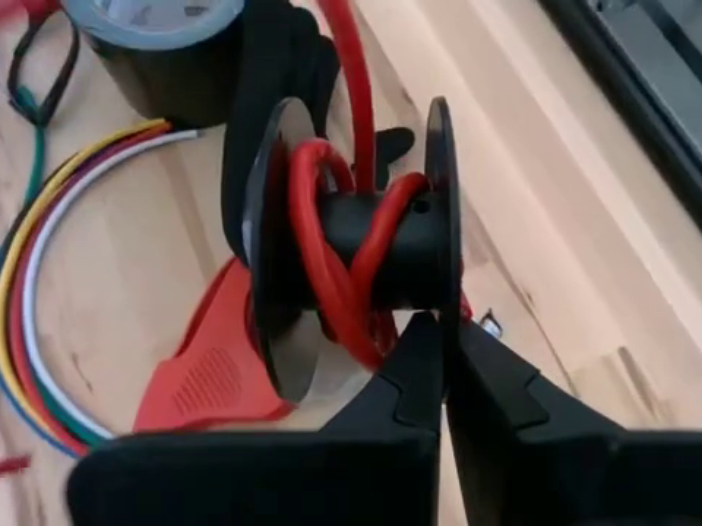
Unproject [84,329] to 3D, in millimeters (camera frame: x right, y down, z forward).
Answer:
(-152, 38, 285)

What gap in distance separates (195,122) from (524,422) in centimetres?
31.2

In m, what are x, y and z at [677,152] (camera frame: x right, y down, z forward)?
(0.228, -0.077, 0.309)

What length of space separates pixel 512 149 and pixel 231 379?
0.240 meters

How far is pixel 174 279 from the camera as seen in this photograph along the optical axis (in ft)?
0.966

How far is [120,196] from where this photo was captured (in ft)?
1.021

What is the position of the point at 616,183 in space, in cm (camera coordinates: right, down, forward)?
(18.9, -5.7, 31.9)

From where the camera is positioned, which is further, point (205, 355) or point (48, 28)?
point (48, 28)

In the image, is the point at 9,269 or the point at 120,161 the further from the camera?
the point at 120,161

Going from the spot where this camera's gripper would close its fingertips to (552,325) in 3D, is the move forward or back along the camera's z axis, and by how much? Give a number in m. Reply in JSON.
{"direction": "forward", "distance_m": 0.179}

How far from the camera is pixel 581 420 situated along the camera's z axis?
59 mm

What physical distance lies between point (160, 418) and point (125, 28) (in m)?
0.203

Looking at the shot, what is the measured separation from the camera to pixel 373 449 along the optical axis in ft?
0.115

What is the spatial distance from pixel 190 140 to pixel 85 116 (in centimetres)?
7.2

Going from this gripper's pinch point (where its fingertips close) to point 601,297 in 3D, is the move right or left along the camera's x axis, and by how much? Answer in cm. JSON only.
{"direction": "right", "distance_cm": 14.2}

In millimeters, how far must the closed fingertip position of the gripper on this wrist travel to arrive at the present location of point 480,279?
199

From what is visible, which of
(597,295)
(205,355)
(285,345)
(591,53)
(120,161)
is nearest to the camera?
(285,345)

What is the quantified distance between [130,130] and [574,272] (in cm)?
30.2

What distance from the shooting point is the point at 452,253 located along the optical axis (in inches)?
3.68

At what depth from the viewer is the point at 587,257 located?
301 mm

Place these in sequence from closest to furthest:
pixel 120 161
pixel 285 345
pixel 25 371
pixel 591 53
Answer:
pixel 285 345, pixel 25 371, pixel 120 161, pixel 591 53

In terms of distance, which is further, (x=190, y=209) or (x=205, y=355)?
(x=190, y=209)

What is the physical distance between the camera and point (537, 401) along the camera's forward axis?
0.063 m

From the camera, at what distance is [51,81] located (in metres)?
0.337

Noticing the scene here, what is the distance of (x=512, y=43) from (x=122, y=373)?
355mm

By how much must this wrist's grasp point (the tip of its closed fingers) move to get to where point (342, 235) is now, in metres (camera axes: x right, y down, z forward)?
(-0.022, -0.024, 0.007)

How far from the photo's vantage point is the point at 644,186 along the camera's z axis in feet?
1.046
